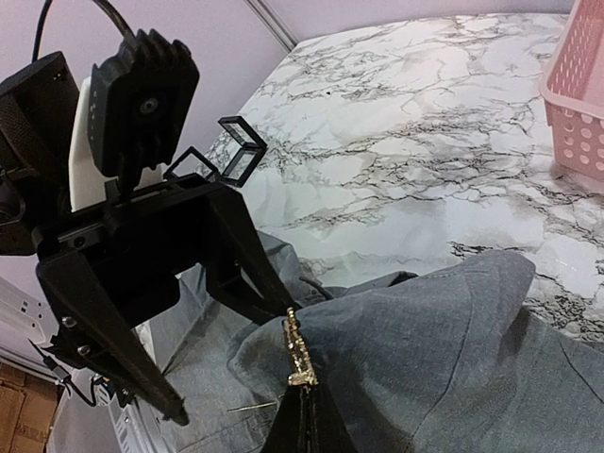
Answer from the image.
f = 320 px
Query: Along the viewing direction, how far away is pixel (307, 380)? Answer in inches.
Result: Roughly 3.2 in
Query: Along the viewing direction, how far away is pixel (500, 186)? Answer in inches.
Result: Roughly 9.5 in
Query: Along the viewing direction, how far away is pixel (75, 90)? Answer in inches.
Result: Roughly 5.8 in
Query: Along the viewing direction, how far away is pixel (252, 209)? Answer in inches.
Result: Roughly 17.3 in
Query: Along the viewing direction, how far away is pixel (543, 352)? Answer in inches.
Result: Roughly 6.1 in
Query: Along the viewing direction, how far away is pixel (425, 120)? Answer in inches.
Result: Roughly 13.1 in
